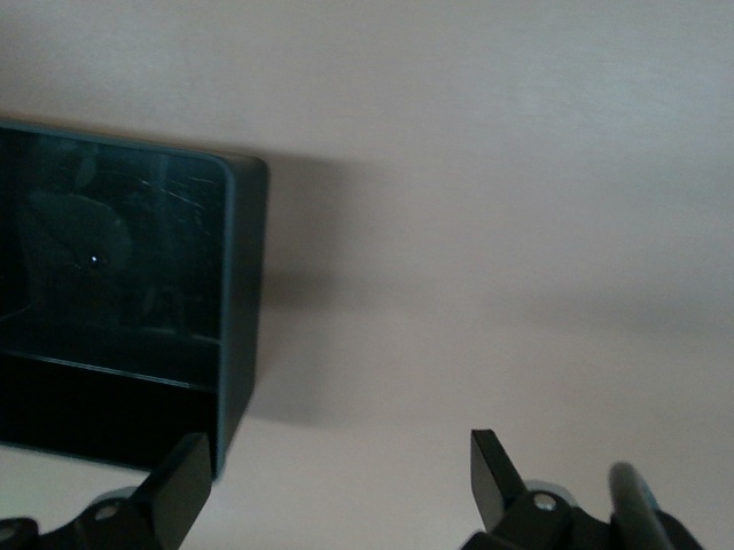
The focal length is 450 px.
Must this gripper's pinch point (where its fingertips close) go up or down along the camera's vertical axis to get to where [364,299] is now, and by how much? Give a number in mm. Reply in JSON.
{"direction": "up", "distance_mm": 41}

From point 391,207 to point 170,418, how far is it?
252 millimetres

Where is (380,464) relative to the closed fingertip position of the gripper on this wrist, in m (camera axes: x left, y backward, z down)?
(-0.021, -0.258, 0.119)

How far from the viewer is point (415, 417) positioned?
1.316ft

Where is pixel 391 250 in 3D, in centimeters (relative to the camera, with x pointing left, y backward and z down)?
(-1.7, -35.6, -2.1)

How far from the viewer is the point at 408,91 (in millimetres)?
318

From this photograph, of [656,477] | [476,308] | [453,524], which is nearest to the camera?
[476,308]

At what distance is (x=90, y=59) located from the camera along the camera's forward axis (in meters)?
0.332

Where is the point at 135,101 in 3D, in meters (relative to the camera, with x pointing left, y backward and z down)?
(0.180, -0.338, -0.135)

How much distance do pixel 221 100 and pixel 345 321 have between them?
0.199 m

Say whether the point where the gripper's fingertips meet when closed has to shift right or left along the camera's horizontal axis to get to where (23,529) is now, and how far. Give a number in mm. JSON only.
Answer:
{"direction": "left", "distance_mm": 65}

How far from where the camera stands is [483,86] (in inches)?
12.28

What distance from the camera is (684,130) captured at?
12.09 inches

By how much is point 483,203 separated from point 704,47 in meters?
0.172

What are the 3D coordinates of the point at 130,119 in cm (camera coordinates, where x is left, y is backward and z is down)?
(18.7, -34.3, -12.3)

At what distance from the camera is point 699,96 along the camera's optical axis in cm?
30.0

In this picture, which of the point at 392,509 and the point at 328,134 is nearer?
the point at 328,134

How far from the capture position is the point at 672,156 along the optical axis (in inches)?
12.32

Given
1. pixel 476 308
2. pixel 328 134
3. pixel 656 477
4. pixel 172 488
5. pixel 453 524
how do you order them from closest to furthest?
pixel 172 488 → pixel 328 134 → pixel 476 308 → pixel 656 477 → pixel 453 524

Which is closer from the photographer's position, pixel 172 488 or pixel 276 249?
pixel 172 488

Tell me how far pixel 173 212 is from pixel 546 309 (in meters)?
0.308

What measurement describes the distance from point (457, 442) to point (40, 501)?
0.448 m

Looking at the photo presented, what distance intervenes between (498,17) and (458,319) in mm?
222

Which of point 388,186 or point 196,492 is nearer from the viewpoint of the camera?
point 196,492

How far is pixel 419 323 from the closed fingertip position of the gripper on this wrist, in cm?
21.6

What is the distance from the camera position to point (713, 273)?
13.19 inches

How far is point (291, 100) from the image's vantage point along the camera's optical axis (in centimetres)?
32.7
